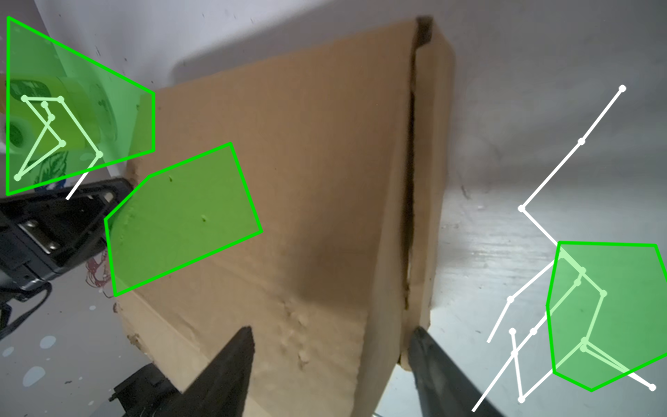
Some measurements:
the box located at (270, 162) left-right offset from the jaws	left 3 centimeters
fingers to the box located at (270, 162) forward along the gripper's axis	6 centimeters
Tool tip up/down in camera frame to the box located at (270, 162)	up
